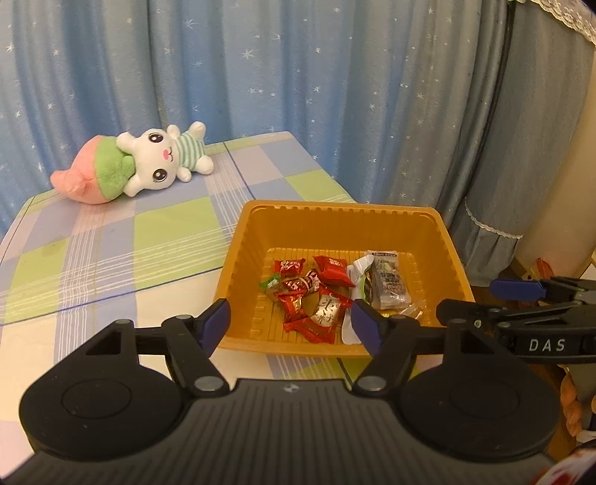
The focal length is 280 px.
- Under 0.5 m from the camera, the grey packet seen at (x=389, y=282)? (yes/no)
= Yes.
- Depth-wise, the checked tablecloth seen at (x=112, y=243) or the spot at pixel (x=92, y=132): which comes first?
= checked tablecloth seen at (x=112, y=243)
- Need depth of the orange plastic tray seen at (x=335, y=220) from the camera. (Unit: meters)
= 0.375
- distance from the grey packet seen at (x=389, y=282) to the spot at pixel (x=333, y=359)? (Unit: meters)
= 0.115
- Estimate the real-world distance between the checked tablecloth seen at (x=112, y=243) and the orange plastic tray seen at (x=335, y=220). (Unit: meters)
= 0.368
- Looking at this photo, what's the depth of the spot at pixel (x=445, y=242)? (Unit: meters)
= 0.315
